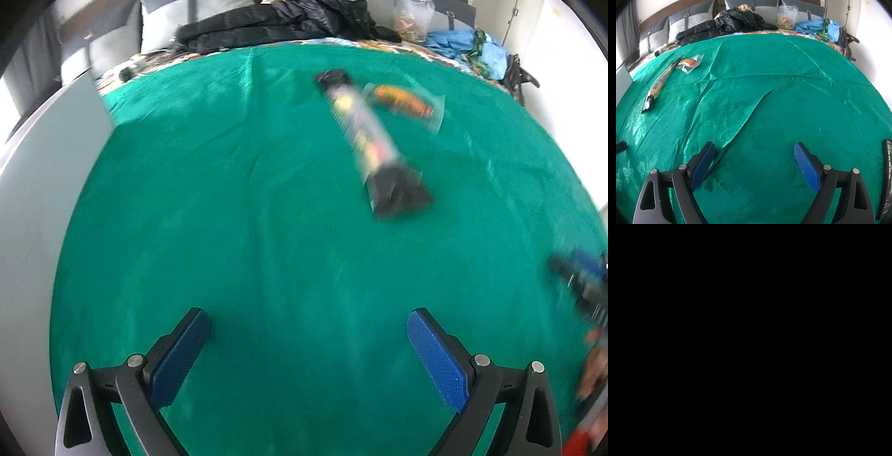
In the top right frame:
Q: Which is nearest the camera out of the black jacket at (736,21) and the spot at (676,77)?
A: The spot at (676,77).
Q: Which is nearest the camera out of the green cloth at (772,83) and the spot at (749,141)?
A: The spot at (749,141).
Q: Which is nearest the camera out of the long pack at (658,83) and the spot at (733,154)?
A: The spot at (733,154).
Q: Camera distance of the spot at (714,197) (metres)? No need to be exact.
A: 0.08m.
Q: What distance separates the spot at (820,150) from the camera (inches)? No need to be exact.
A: 4in.
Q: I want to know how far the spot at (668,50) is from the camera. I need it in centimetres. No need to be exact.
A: 63cm.
